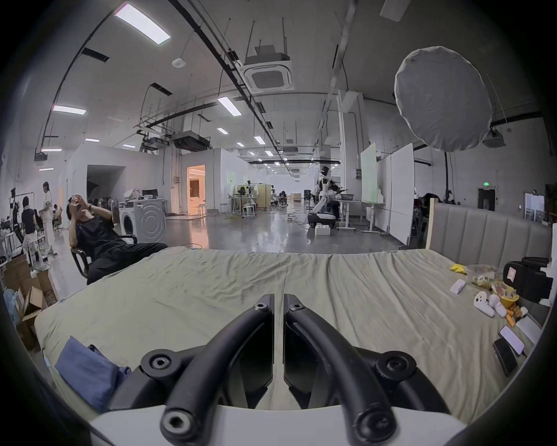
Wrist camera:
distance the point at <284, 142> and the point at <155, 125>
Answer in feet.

19.2 feet.

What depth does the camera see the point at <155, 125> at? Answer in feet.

14.9 feet.

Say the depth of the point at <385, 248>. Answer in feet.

7.9 feet.

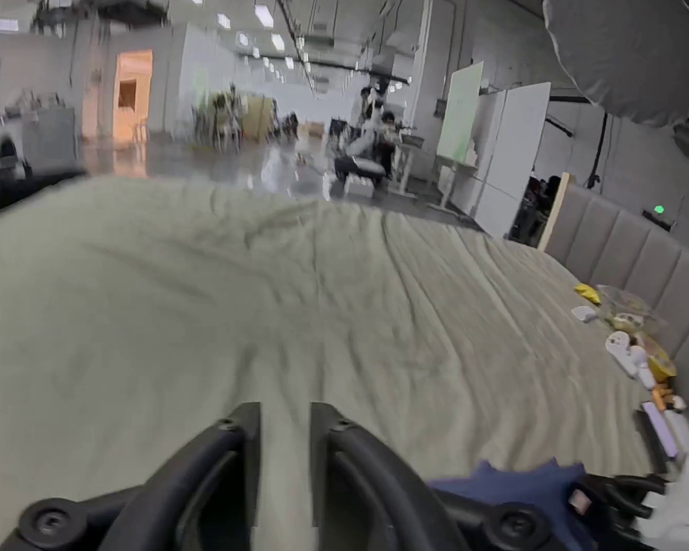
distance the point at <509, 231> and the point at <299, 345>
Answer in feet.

9.5 feet.

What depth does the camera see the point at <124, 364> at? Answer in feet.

0.8 feet.

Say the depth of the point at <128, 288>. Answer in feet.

1.1 feet.

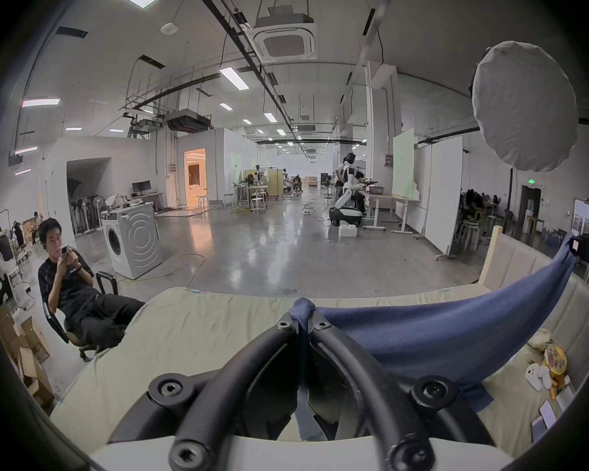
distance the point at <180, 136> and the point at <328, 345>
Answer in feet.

26.5 feet.

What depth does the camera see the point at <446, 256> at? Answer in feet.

7.2 feet.

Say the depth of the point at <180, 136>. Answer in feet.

18.5 feet.

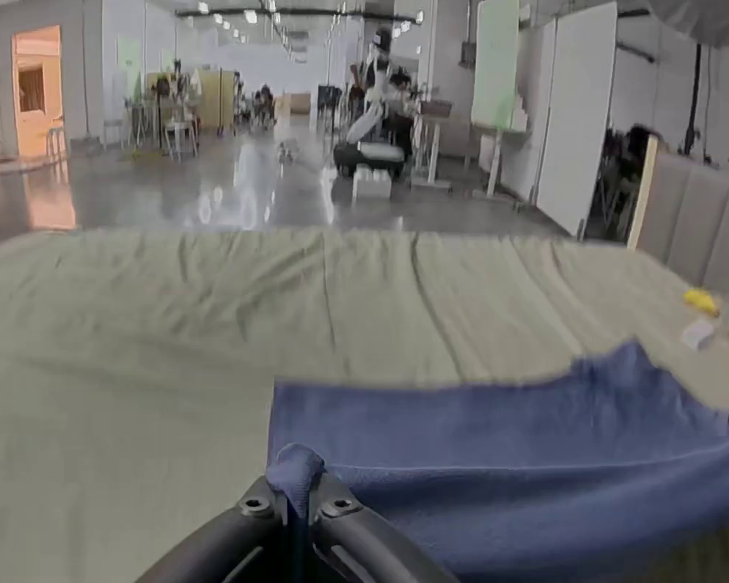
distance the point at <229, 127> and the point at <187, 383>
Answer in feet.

21.5 feet.

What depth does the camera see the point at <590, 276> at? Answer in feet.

3.2 feet.

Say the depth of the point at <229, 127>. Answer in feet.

20.1 feet.

